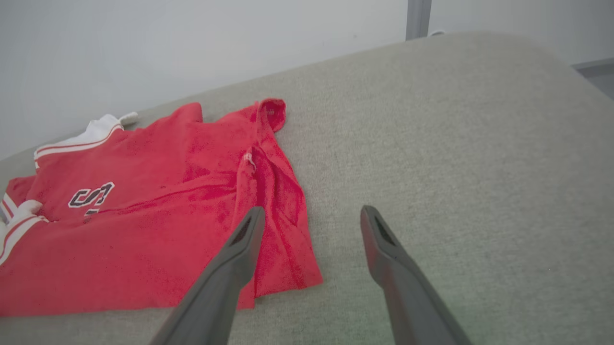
**Question:** From where this photo was taken, how far away is the spot at <79, 253>? Reply in plain English.
**Answer:** From the lens, the spot at <79, 253> is about 206mm away.

**Question:** Between the spot at <103, 190> and the spot at <485, 256>, what's the distance? Reply in plain English.
**Answer:** The straight-line distance between the spot at <103, 190> and the spot at <485, 256> is 357mm.

**Question:** Could you work out the distance between the spot at <337, 139> and the spot at <348, 143>? Reply in plain English.
**Answer:** Measured in 3D, the distance from the spot at <337, 139> to the spot at <348, 143> is 12mm.

**Question:** distance from camera to the spot at <68, 111>? Reply in plain English.
**Answer:** The distance between the lens and the spot at <68, 111> is 548mm.

**Question:** Find the depth of the spot at <517, 42>. Reply in plain English.
**Answer:** The spot at <517, 42> lies at roughly 288mm from the camera.

**Question:** What's the depth to the spot at <103, 190>? Reply in plain English.
**Answer:** The image puts the spot at <103, 190> at a depth of 254mm.

**Question:** What's the depth of the spot at <337, 139> in this frame? Reply in plain English.
**Answer:** The distance between the lens and the spot at <337, 139> is 229mm.

**Question:** Tell me which of the spot at <485, 256> and the spot at <348, 143> is more distant from the lens. Reply in plain English.
**Answer:** Of the pair the spot at <485, 256> and the spot at <348, 143>, the one farther out is the spot at <348, 143>.

